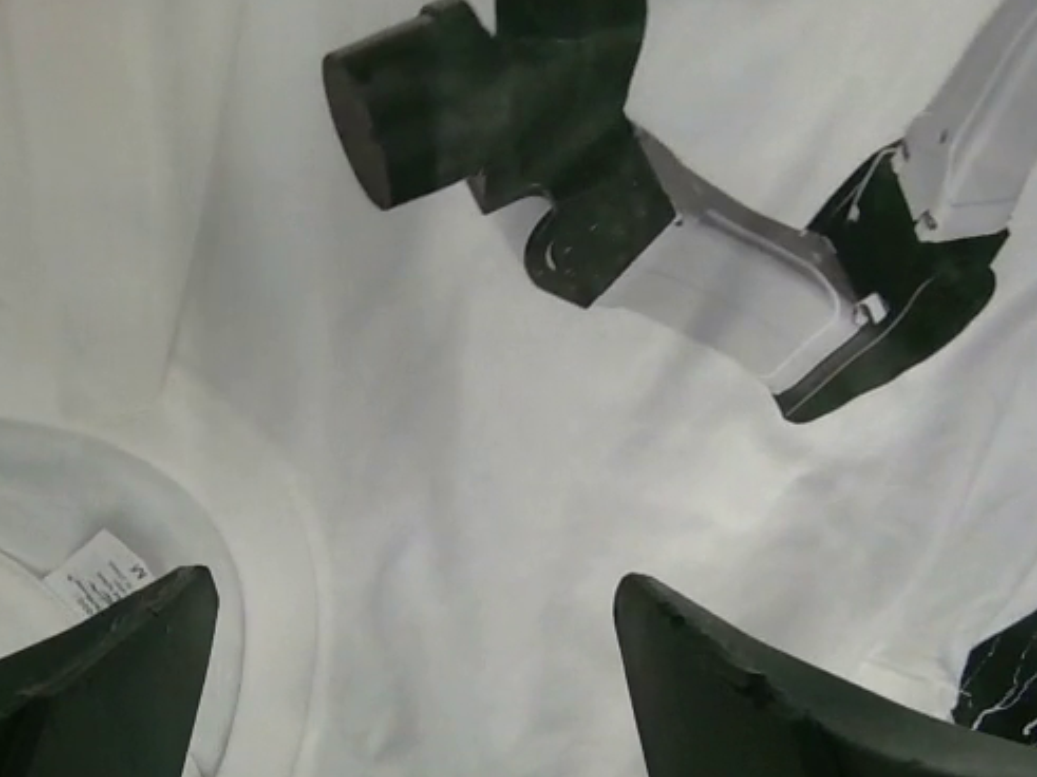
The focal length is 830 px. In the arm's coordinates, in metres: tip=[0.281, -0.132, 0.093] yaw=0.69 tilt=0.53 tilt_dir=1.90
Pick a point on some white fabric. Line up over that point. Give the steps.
White fabric: pixel (434, 455)
Where the gripper would land: (355, 445)
Offset right in the picture: about 0.022 m
Offset up in the picture: about -0.004 m
Picture right, in the arm's axes = (cos(yaw), sin(yaw)) = (cos(0.69), sin(0.69)) = (0.771, 0.637)
Picture up, in the arm's axes = (-sin(yaw), cos(yaw)) = (-0.637, 0.771)
Move = offset right * picture right + offset up * picture up = 0.022 * (0.771, 0.637) + (-0.004) * (-0.637, 0.771) = (0.020, 0.011) m
Target = tip + move = (0.281, -0.132) + (0.020, 0.011) = (0.301, -0.121) m
Length of the move = sqrt(0.020^2 + 0.011^2) = 0.023 m
Lined up before moving (within 0.02 m)? 0.023 >= 0.02, so no
